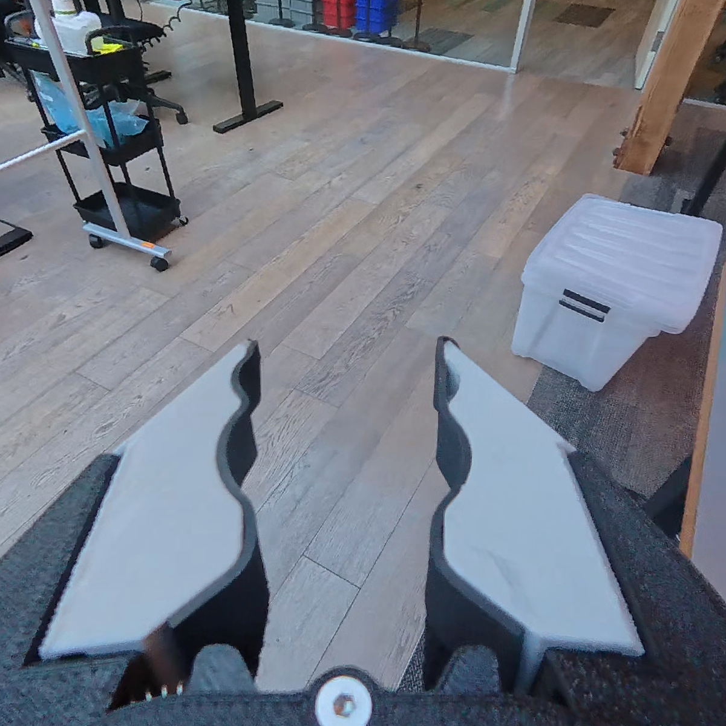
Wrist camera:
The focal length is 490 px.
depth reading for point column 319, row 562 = 1.16 metres
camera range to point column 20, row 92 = 3.38 metres
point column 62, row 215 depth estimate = 2.29 metres
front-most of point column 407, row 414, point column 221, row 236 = point column 407, row 414
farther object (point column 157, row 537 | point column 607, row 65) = point column 607, row 65
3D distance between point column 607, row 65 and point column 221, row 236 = 3.75 metres
